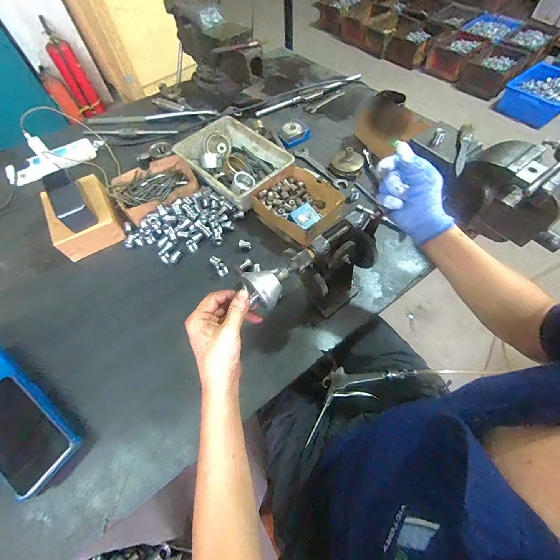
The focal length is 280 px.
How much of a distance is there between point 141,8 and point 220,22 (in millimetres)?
1213

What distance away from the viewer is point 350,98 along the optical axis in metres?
0.838

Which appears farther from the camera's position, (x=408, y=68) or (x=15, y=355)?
(x=408, y=68)

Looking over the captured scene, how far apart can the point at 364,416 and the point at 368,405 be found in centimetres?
2.1

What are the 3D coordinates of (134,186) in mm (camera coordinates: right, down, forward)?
(-337, -217, 652)

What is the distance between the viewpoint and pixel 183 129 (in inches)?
31.47

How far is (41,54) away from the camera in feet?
5.271

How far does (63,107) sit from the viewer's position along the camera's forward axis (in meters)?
1.813

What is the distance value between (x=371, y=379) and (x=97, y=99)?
2.411 metres

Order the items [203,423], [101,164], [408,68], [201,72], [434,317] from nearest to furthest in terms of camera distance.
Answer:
[203,423] < [101,164] < [201,72] < [434,317] < [408,68]

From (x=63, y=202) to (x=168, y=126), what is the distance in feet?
1.345

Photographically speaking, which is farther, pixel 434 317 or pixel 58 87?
pixel 58 87

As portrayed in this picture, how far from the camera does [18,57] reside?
5.163 feet

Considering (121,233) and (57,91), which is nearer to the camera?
(121,233)

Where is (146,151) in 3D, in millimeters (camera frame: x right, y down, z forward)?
(-342, -330, 724)

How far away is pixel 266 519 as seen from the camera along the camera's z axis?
0.553 metres

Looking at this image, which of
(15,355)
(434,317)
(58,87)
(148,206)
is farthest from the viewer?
(58,87)

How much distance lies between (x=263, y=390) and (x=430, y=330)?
0.908 meters

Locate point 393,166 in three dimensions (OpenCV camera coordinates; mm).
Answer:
(156, -157, 390)

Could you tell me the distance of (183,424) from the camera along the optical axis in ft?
1.462

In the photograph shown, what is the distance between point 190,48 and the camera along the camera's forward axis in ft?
3.069

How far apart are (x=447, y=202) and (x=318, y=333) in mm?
390

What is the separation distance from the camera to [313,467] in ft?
1.542
